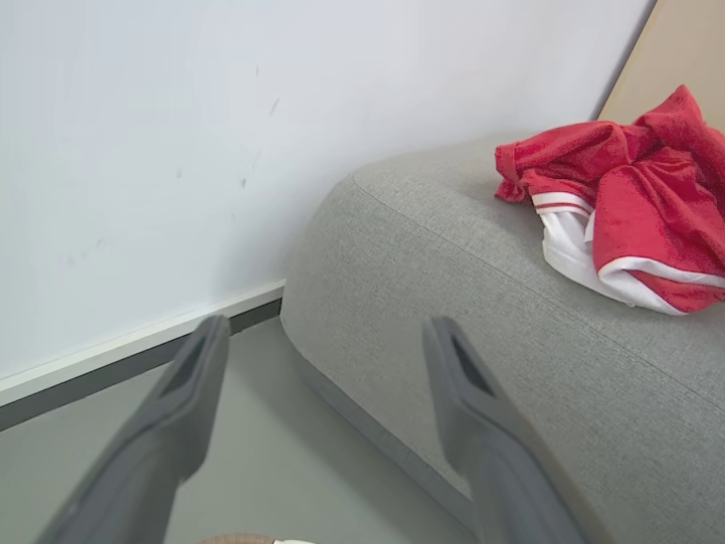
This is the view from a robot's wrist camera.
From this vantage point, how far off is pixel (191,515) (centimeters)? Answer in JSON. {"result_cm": 48.0}
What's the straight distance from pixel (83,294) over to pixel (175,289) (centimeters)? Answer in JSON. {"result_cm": 11.9}
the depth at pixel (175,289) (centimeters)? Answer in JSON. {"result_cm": 59.8}
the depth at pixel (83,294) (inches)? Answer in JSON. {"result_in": 19.5}
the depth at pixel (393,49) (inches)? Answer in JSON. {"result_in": 27.2}
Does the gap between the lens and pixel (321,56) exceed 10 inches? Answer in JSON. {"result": true}
